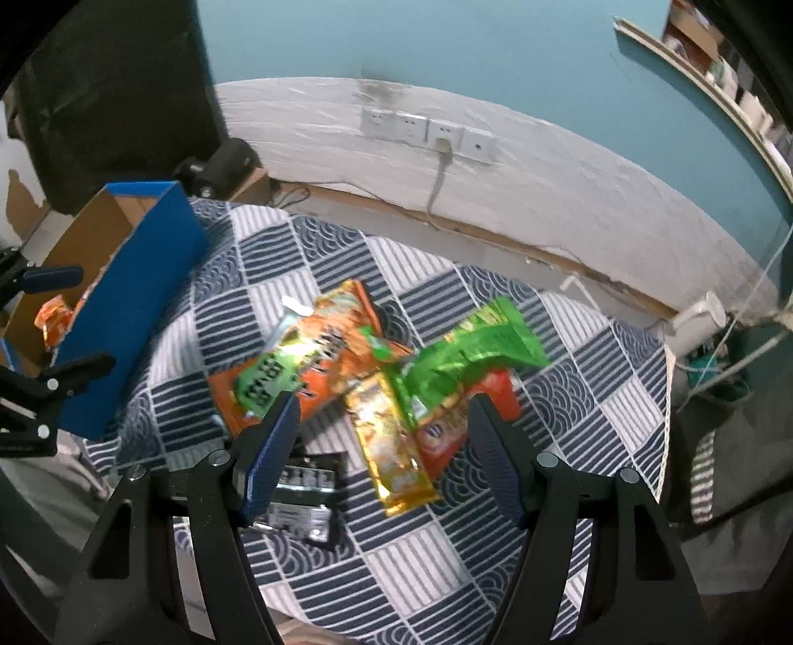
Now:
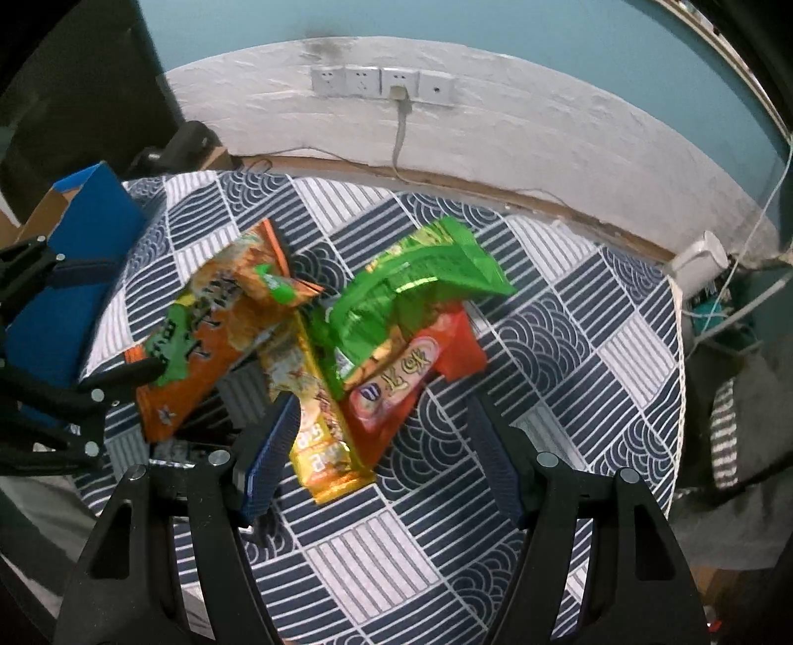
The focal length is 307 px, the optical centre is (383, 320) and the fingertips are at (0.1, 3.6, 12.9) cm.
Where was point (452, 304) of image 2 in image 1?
[500, 368]
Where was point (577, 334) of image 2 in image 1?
[586, 392]
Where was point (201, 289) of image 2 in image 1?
[311, 339]
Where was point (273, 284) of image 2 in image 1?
[376, 344]
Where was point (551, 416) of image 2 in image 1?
[561, 455]
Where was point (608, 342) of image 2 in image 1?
[609, 399]
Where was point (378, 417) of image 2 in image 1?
[440, 450]
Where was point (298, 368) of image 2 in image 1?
[383, 409]
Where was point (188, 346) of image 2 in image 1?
[293, 386]
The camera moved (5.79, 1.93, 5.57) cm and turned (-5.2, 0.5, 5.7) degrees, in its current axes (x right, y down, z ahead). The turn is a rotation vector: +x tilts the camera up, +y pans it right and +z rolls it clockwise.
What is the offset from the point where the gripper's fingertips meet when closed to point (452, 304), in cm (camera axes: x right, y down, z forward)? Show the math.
Match in image 1: (500, 368)
Lens distortion: too large to triangulate
Depth ~ 19.5 cm
Right of the camera = (x - centre x) * depth / focal length = (452 - 383) * 19.5 / 307 = 4.4 cm
Down from the camera = (y - centre y) * depth / focal length = (304 - 320) * 19.5 / 307 = -1.0 cm
Offset = (right, down, depth) - fingertips = (4.4, -1.0, 19.5) - (0.1, 3.6, 12.9) = (4.3, -4.6, 6.6) cm
Between the fingers? no
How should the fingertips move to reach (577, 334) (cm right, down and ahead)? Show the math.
Match in image 1: (586, 392)
Lens distortion: too large to triangulate
Depth ~ 23.3 cm
Right of the camera ~ 17.2 cm
Down from the camera ~ 1.2 cm
Offset = (right, down, depth) - fingertips = (17.2, 1.2, 23.3) - (0.1, 3.6, 12.9) = (17.1, -2.4, 10.4) cm
Between the fingers? no
